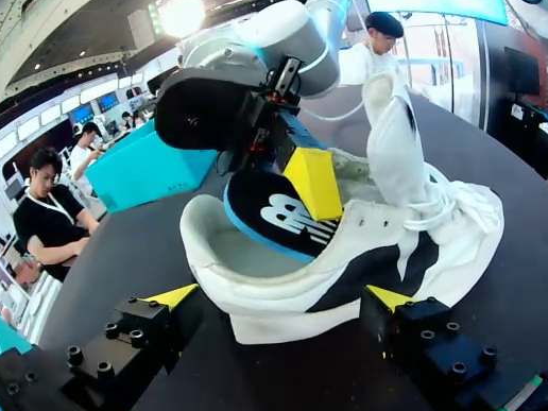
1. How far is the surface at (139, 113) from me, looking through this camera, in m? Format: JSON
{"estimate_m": 2.351}
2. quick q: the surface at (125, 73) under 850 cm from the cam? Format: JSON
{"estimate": true}
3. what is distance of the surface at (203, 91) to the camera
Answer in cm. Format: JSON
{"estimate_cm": 14.4}
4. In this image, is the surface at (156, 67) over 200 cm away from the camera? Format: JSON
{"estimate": true}
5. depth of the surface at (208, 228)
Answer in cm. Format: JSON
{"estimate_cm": 14.4}
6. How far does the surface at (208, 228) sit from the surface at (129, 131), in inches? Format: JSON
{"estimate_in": 129.7}
